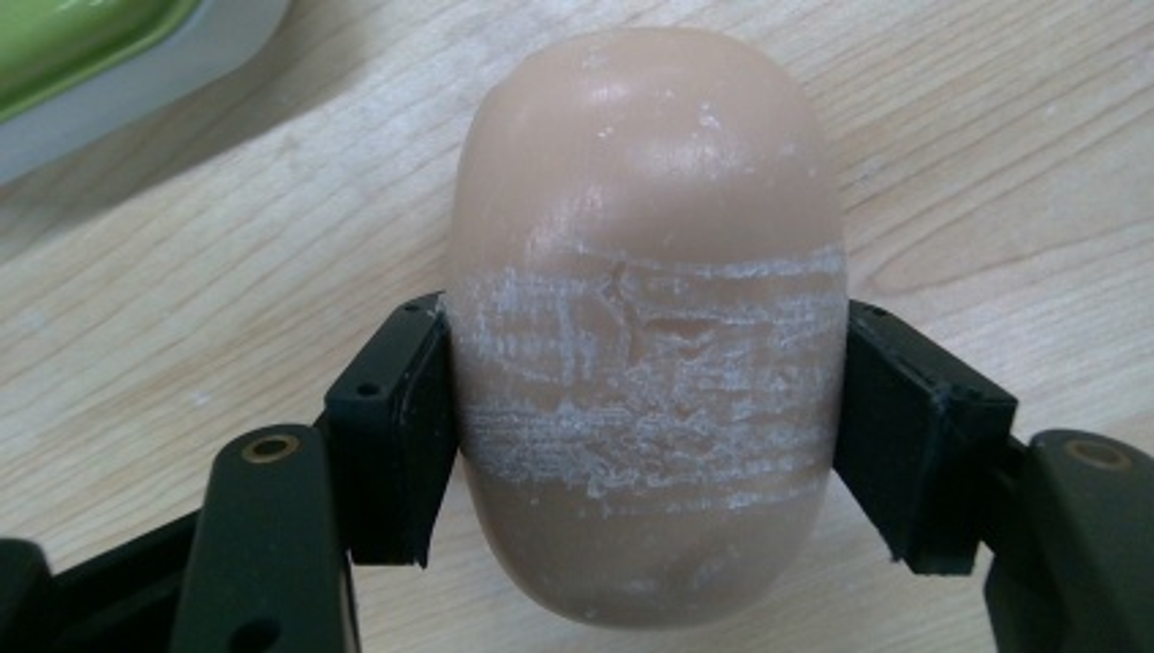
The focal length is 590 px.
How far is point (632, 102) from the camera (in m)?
0.070
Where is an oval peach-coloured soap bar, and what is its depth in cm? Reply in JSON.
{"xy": [646, 295], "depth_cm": 6.9}
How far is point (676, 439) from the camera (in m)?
0.073
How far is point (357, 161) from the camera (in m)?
0.109
